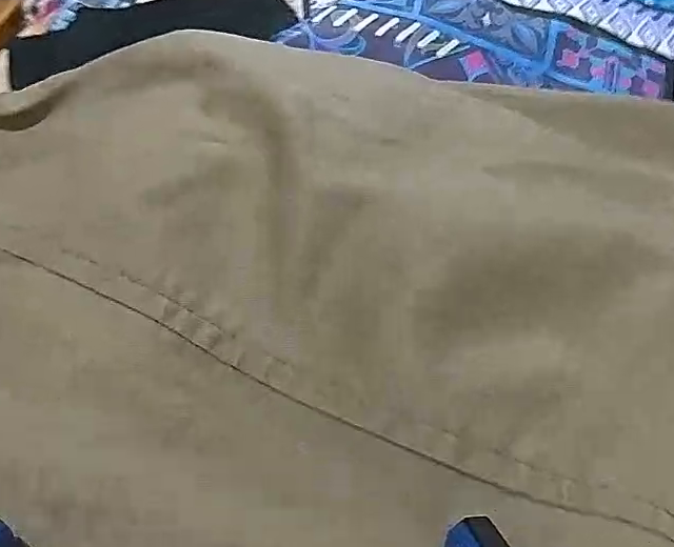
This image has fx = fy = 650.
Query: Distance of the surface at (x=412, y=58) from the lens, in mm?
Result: It's about 292 mm away.
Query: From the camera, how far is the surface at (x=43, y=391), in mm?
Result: 126 mm or so.
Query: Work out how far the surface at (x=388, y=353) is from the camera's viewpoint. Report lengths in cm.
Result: Close to 13.8 cm.
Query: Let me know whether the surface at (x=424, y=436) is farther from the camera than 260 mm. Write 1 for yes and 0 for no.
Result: 0
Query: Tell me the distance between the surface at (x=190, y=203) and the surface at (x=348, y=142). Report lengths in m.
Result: Estimated: 0.047 m.
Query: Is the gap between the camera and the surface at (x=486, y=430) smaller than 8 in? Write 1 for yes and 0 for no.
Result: 1
